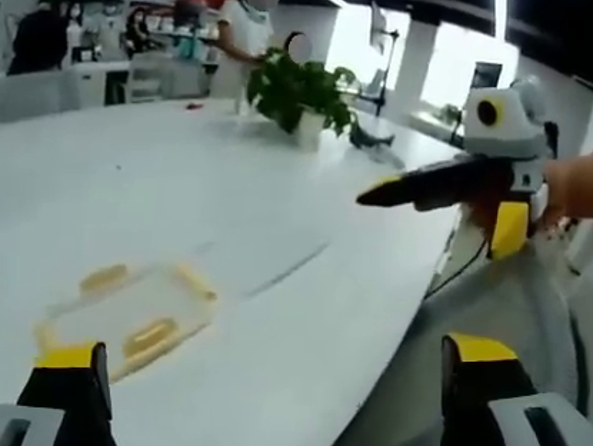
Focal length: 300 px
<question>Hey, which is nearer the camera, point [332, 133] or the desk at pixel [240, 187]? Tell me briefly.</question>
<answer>The desk at pixel [240, 187] is nearer.</answer>
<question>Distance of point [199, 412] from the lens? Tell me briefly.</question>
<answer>214 mm from the camera.</answer>
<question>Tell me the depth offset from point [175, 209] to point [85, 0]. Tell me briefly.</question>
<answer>The gap is 2310 mm.</answer>
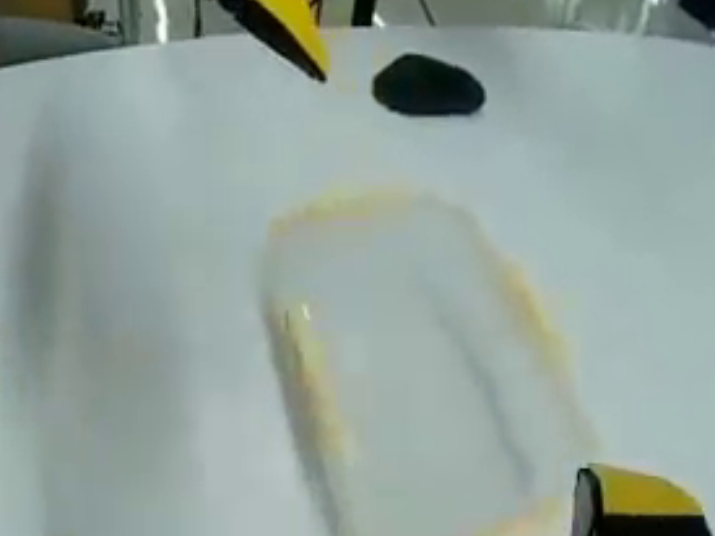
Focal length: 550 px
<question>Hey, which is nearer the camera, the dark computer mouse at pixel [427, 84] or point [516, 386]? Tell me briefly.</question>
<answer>Point [516, 386] is nearer.</answer>
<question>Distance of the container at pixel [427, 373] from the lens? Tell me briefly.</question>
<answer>306 mm from the camera.</answer>
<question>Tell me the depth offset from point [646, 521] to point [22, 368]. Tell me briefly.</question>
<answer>The gap is 179 mm.</answer>
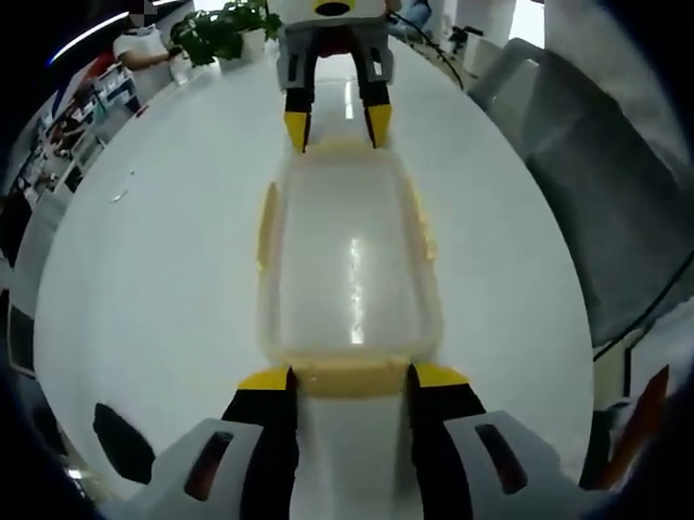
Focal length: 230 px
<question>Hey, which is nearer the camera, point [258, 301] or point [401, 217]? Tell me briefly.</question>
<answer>Point [258, 301] is nearer.</answer>
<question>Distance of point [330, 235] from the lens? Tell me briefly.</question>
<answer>167 mm from the camera.</answer>
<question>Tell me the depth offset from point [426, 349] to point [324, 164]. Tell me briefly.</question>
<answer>The gap is 72 mm.</answer>
